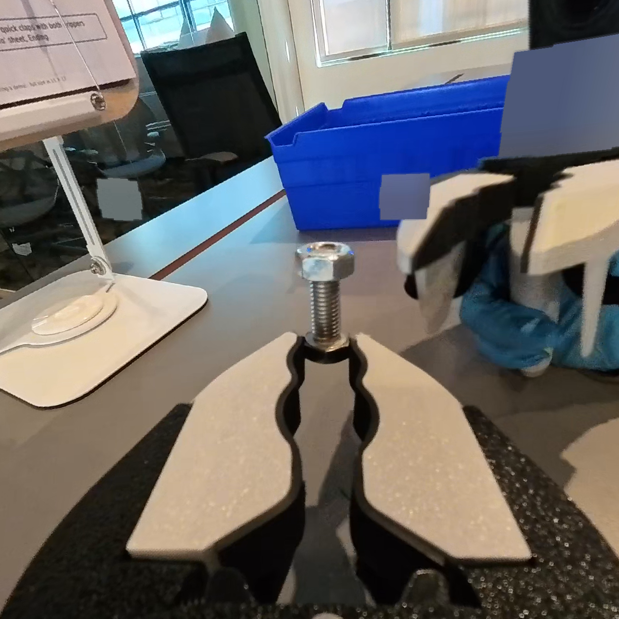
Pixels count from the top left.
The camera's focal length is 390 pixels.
### The point at 310,198 is further than the point at 195,302 by how much, in cm? Round it.
9 centimeters.

### For this photo, is the point at 194,147 or the point at 469,89 closer to the camera?
The point at 469,89.

### How far does the point at 413,68 lie from the point of view of this shot, in cm? Round it.
381 centimeters.

### What's nearer the camera in this picture, the point at 410,20 or the point at 472,386?
The point at 472,386.

### distance from the point at 472,386 to the point at 413,68, in cm? Round it.
424 centimeters.

### The point at 194,147 from the point at 310,198, distance, in cm? Round it.
126 centimeters.

